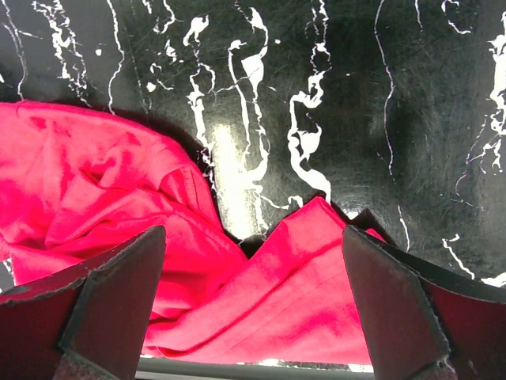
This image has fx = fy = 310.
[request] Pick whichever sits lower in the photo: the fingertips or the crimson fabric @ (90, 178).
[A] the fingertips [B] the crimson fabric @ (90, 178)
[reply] A
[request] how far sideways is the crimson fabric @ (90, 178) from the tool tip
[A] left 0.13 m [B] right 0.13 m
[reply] A
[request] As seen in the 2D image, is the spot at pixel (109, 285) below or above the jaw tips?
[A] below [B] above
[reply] A
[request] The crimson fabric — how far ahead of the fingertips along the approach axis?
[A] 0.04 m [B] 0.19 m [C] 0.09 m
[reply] C
